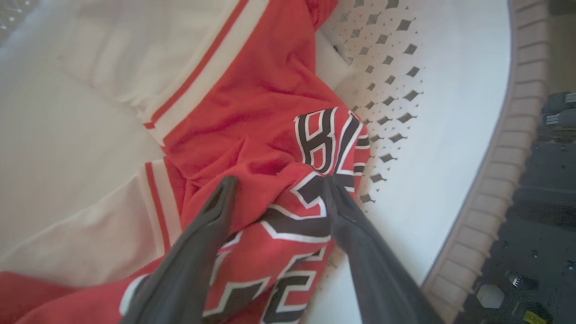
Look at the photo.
**How far away from the viewer does point (452, 226) sit?
A: 4.5 centimeters
B: 3.1 centimeters
C: 9.4 centimeters
D: 6.5 centimeters**
C

**Which is closer to the camera if you compare point (518, 270) and point (456, 32)?
A: point (456, 32)
B: point (518, 270)**
A

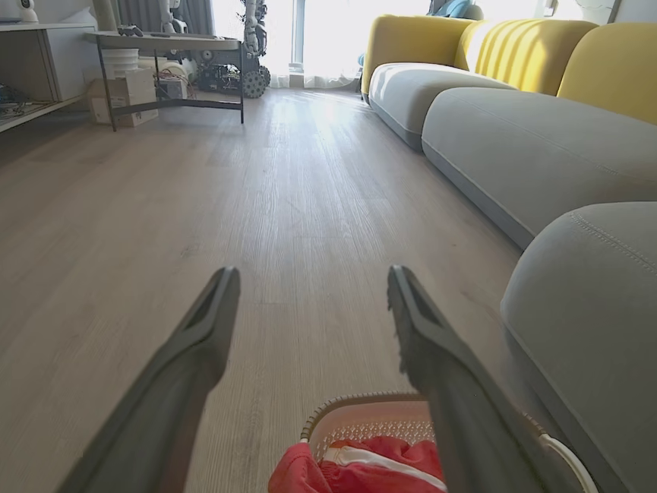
**How far away from the viewer does point (296, 138) sit?
A: 367.2 centimeters
B: 639.2 centimeters
C: 210.9 centimeters
D: 1112.9 centimeters**
C

**Which is closer to the camera if you compare point (404, 465) and point (582, 168)?
A: point (404, 465)
B: point (582, 168)**
A

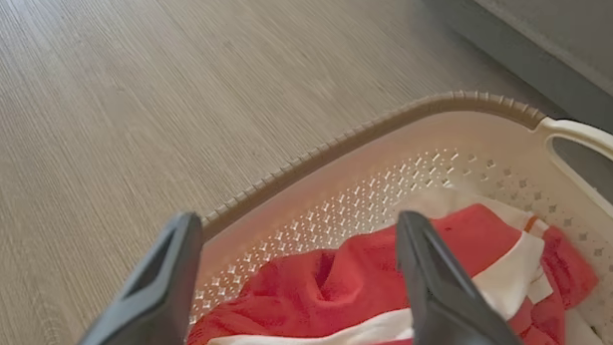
**How far away from the viewer does point (321, 97) sit?
A: 52.2 centimeters
B: 87.8 centimeters**
A

**Which is closer to the camera if you compare point (25, 255) and point (498, 168)?
A: point (498, 168)
B: point (25, 255)**
A

